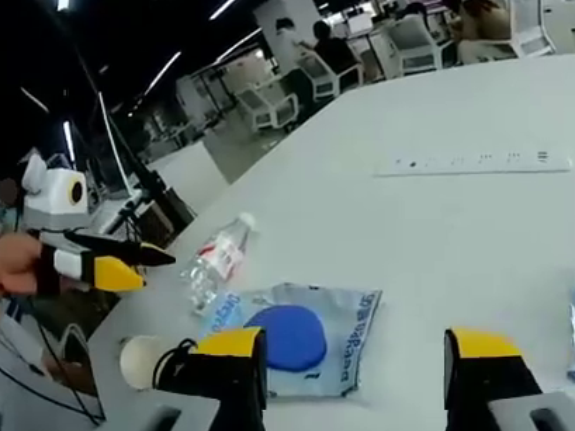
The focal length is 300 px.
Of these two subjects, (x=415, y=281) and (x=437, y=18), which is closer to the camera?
(x=415, y=281)

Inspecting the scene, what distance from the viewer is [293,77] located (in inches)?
127.82

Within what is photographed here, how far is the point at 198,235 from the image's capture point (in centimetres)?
63.9

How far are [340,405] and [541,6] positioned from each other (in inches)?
104.31

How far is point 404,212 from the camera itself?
34.7cm

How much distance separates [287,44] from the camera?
123.92 inches

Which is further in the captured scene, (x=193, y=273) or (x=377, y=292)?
(x=193, y=273)

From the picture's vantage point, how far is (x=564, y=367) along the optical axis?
115mm

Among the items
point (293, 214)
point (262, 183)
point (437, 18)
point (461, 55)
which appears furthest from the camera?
point (437, 18)

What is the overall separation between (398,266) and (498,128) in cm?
30.3

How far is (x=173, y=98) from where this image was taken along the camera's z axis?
5.07m

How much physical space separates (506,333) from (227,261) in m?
0.36

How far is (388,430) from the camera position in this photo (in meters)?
0.16

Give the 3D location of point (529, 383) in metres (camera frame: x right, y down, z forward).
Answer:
(0.058, 0.045, 0.047)

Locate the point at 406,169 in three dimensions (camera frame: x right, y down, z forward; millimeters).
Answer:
(180, -70, 421)

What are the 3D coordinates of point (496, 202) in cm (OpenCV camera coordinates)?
(22.8, -1.2, 26.8)

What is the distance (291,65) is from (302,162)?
117.07 inches

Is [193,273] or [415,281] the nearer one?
[415,281]

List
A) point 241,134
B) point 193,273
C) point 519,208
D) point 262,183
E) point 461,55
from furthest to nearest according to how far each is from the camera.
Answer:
point 241,134 → point 461,55 → point 262,183 → point 193,273 → point 519,208

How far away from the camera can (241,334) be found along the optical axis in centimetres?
10.3

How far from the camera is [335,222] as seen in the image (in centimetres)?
40.9

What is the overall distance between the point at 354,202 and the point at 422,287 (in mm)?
197

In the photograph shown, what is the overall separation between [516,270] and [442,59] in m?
2.45
